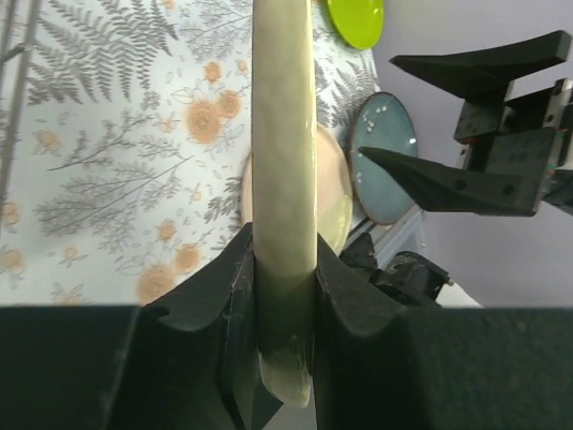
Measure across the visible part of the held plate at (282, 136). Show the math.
Real size ~ 1.6 cm
Edge pixels: (252, 164), (316, 164)
Apparent size = 316 - 252 = 64 px
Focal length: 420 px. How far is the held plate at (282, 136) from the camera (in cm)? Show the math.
Depth = focal length * real size / apparent size = 420 * 1.6 / 64 = 10.5 cm
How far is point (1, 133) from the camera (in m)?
0.305
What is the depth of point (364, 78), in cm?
67.1
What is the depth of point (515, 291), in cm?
76.0
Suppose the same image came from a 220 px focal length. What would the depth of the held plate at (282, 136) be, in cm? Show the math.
Depth = focal length * real size / apparent size = 220 * 1.6 / 64 = 5.5 cm
